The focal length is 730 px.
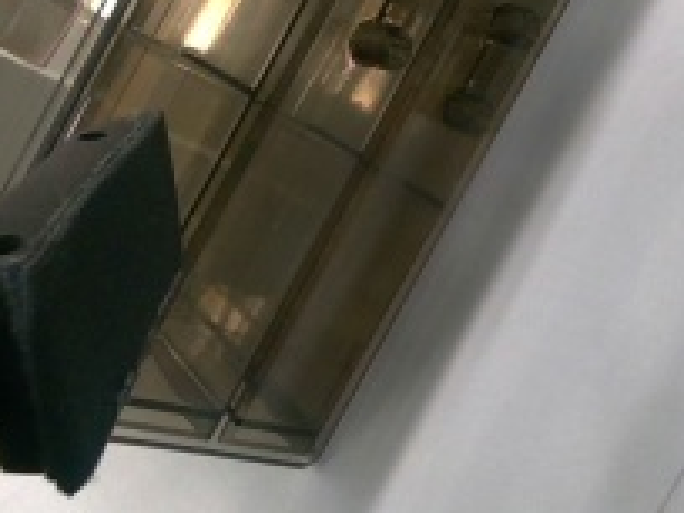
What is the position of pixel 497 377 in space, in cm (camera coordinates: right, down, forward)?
(3.8, 2.9, 17.4)

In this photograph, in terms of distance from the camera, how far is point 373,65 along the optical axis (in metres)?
0.17

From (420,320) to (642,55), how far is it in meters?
0.09

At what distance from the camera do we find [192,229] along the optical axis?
158mm

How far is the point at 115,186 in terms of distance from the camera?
0.09 m

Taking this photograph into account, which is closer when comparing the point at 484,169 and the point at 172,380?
the point at 172,380

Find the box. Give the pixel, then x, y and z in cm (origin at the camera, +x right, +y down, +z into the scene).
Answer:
(246, 105), at (-2.0, -3.2, 15.3)

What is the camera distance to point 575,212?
0.567 ft

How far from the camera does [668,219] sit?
156 mm

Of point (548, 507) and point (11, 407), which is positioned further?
point (548, 507)

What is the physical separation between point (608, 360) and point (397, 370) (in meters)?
0.06

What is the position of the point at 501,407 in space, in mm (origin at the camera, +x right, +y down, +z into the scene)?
(38, 36, 171)

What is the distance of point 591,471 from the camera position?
0.498ft

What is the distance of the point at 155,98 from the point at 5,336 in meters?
0.08

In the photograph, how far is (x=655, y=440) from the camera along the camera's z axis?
5.69 inches

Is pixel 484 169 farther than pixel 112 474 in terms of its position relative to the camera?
No

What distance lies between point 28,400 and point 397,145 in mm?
121

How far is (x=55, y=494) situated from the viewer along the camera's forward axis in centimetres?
29.5
